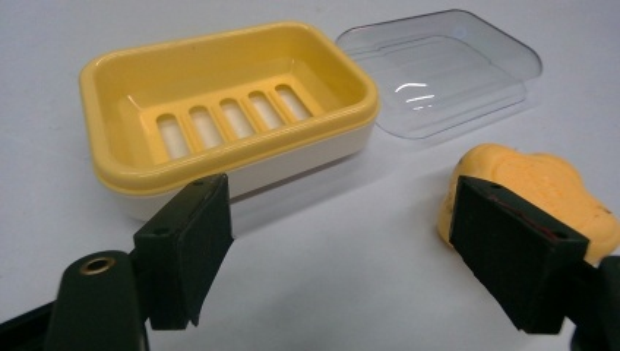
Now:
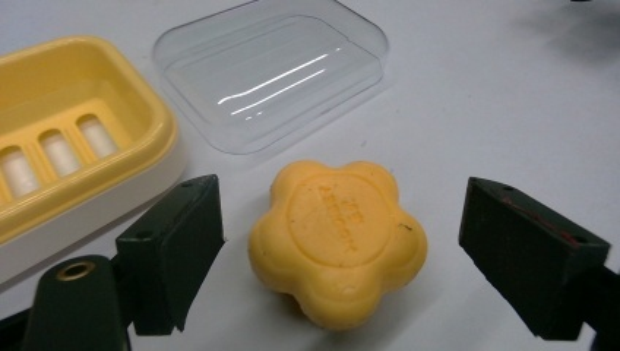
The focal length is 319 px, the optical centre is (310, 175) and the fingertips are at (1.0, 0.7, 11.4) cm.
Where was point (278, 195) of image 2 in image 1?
[477, 166]
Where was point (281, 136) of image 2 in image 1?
[442, 130]
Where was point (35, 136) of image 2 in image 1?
[246, 94]
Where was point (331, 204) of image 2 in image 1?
[530, 180]
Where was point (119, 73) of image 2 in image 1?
[327, 53]
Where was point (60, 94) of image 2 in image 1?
[266, 65]
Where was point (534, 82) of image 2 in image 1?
out of view
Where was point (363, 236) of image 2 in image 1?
[565, 209]
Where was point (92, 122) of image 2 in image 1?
[283, 91]
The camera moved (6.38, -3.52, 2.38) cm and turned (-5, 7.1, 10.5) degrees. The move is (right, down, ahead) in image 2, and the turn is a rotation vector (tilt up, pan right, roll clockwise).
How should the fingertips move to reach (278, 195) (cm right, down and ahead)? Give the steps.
Match in image 1: (477, 166)
Lens distortion: small
Corrected for the turn = (477, 166) rotated by (5, -7.1, -10.5) degrees = (424, 114)
Parallax in x = 424 − 278 = 146 px
Pixels from centre = 424 − 310 = 114 px
Depth = (focal length × move right − pixels from centre × move ahead) ÷ parallax = (319 × 6.38 − 114 × 2.38) ÷ 146 = (2035.22 − 271.32) ÷ 146 = 1763.9 ÷ 146 = 12.1 cm
Right of the camera = (x − centre x) × depth ÷ focal length = (278 − 310) × 12.1 ÷ 319 = -1.2 cm
Down from the camera = (y − centre y) × depth ÷ focal length = (195 − 175) × 12.1 ÷ 319 = 0.8 cm
From the fingertips = (right, down, depth) − fingertips = (-1.2, 0.8, 12.1) − (1.0, 0.7, 11.4) = (-2.2, 0.1, 0.7) cm
Between the fingers? maybe
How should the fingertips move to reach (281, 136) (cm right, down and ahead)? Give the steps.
Match in image 1: (442, 130)
Lens distortion: small
Corrected for the turn = (442, 130) rotated by (5, -7.1, -10.5) degrees = (387, 84)
Parallax in x = 387 − 281 = 106 px
Pixels from centre = 387 − 310 = 77 px
Depth = (focal length × move right − pixels from centre × move ahead) ÷ parallax = (319 × 6.38 − 77 × 2.38) ÷ 106 = (2035.22 − 183.26) ÷ 106 = 1851.96 ÷ 106 = 17.5 cm
Right of the camera = (x − centre x) × depth ÷ focal length = (281 − 310) × 17.5 ÷ 319 = -1.6 cm
Down from the camera = (y − centre y) × depth ÷ focal length = (136 − 175) × 17.5 ÷ 319 = -2.1 cm
From the fingertips = (right, down, depth) − fingertips = (-1.6, -2.1, 17.5) − (1.0, 0.7, 11.4) = (-2.6, -2.8, 6.1) cm
Between the fingers? no
